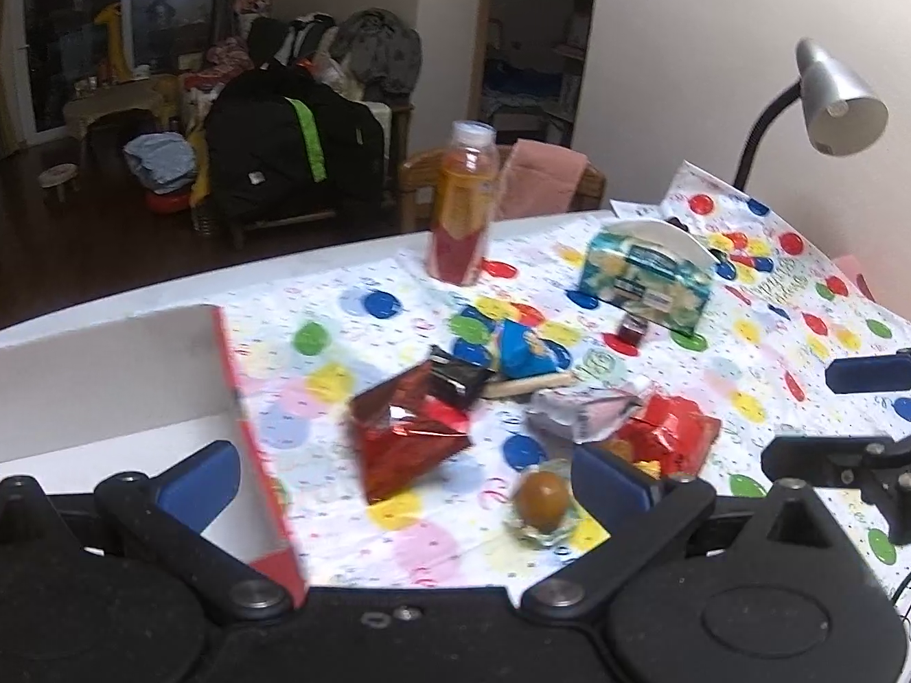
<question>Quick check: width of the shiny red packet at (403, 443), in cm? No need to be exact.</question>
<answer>7 centimetres</answer>
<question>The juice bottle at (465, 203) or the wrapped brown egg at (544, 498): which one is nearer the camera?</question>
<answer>the wrapped brown egg</answer>
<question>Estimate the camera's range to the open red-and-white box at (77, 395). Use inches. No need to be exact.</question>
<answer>13 inches</answer>
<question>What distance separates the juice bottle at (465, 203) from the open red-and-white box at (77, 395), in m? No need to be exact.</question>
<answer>0.43 metres</answer>
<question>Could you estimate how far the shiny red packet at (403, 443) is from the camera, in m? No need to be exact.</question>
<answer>0.35 metres</answer>
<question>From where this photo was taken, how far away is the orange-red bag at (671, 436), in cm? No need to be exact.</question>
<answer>35 centimetres</answer>
